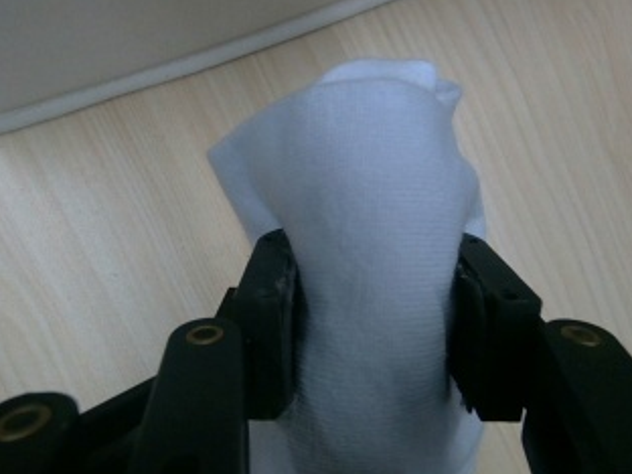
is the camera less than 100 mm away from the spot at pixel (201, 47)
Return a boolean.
false
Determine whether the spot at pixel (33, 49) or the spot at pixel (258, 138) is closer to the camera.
spot at pixel (258, 138)
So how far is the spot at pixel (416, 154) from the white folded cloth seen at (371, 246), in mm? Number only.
20
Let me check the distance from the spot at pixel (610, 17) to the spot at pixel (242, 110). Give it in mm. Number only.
250
